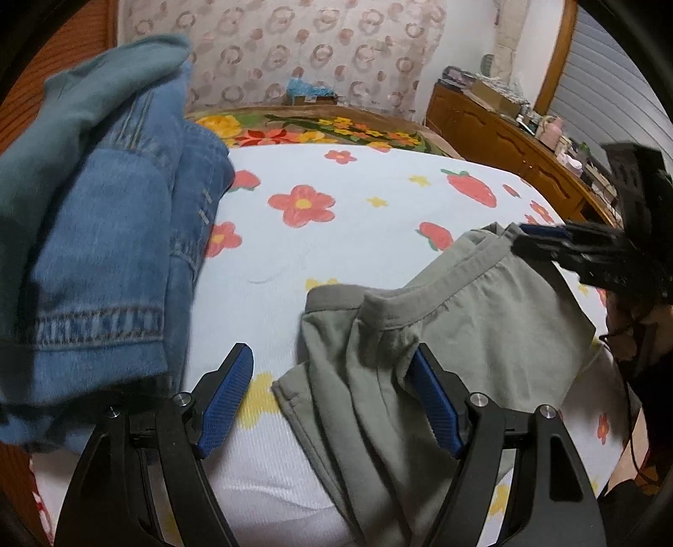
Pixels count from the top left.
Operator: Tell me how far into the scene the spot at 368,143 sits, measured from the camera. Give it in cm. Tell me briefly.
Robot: Maybe 89.7 cm.
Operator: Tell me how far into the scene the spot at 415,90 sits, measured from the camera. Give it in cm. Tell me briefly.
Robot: Maybe 148.7 cm.
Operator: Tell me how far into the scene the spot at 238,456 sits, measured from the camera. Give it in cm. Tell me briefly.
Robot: Maybe 9.2 cm.
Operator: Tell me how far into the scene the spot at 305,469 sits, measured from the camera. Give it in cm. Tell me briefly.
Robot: Maybe 9.4 cm.
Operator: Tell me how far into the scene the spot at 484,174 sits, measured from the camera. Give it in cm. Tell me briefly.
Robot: Maybe 31.0 cm.
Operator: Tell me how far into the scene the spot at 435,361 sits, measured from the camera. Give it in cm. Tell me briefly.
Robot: Maybe 9.4 cm.
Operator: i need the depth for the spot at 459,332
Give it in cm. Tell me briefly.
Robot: I'd estimate 13.1 cm.
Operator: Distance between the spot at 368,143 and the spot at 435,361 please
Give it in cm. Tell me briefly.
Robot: Just about 98.7 cm.
